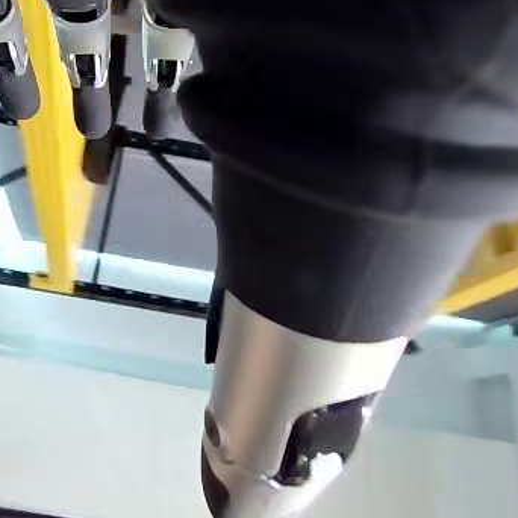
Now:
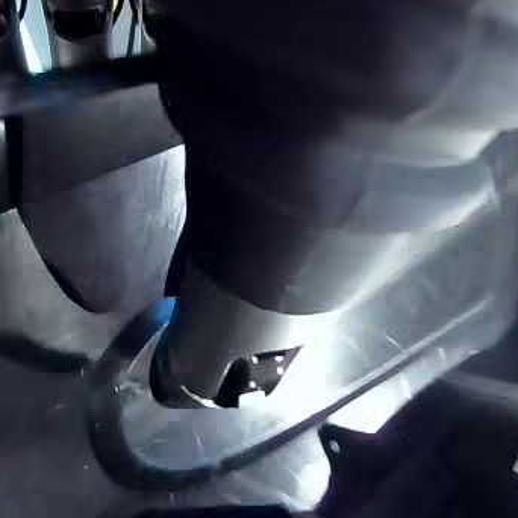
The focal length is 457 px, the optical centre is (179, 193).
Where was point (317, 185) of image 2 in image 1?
moved
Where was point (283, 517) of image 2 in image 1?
out of view
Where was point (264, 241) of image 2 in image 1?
on the gripper
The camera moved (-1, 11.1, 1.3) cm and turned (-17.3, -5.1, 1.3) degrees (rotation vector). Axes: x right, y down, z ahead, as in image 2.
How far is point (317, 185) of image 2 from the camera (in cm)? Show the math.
Same point in image 1: it moved, so can't triangulate
Estimated depth ≈ 7.2 cm
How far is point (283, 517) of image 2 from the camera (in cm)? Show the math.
Same point in image 1: out of view, so can't triangulate
Estimated depth ≈ 9.4 cm
